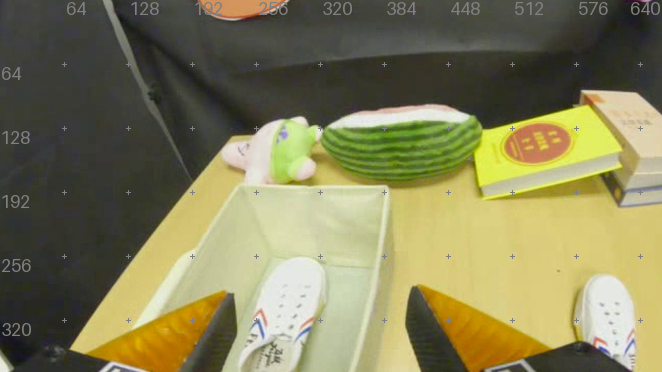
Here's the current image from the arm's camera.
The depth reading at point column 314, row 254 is 0.456m.
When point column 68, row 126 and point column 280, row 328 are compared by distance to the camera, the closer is point column 280, row 328.
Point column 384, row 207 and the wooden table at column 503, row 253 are 0.250m apart.
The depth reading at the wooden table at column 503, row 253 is 0.440m.
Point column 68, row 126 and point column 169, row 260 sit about 0.586m from each other.
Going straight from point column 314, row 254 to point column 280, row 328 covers 0.139m.
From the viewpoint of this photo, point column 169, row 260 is 0.544m away.
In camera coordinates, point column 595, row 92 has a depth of 0.527m.
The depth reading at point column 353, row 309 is 0.398m.
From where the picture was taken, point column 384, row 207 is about 0.335m away.
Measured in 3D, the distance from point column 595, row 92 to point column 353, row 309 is 0.710m.
